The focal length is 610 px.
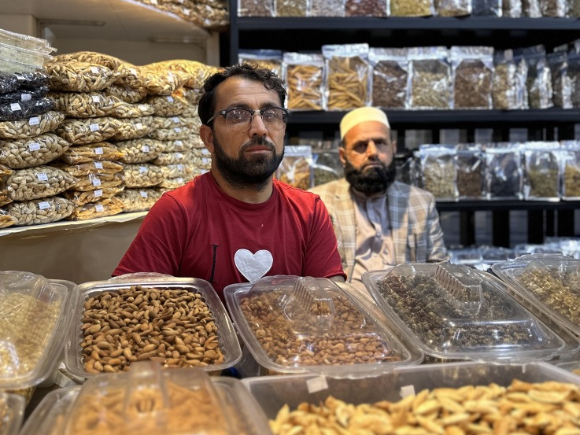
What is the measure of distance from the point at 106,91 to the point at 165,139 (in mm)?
442

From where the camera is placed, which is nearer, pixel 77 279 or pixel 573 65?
pixel 77 279

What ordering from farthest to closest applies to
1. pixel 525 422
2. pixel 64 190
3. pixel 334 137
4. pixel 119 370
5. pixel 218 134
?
1. pixel 334 137
2. pixel 64 190
3. pixel 218 134
4. pixel 119 370
5. pixel 525 422

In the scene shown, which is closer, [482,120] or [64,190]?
[64,190]

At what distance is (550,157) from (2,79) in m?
2.87

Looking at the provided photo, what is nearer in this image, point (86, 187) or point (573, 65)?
point (86, 187)

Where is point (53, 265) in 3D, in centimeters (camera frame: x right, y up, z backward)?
(-93, -19, -235)

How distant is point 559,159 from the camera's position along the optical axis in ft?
11.7

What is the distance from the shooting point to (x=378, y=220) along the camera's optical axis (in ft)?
9.99

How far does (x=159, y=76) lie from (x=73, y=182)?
2.08 feet

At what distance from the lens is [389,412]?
3.12 ft

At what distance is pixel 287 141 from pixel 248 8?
2.70ft

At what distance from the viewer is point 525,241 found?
435 cm

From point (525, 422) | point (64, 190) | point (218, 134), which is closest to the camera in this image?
point (525, 422)

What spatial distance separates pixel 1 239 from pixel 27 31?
1.33 m

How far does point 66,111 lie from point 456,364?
6.09 ft

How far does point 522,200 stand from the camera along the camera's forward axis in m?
3.55

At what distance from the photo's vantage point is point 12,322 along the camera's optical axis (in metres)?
1.16

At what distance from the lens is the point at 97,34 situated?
344 cm

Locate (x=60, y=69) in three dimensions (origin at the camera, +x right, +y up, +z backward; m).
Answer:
(-0.90, 0.58, -2.33)

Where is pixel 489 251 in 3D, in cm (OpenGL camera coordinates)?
(113, -19, -364)

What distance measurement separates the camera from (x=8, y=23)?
2892 mm

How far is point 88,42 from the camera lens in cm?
357
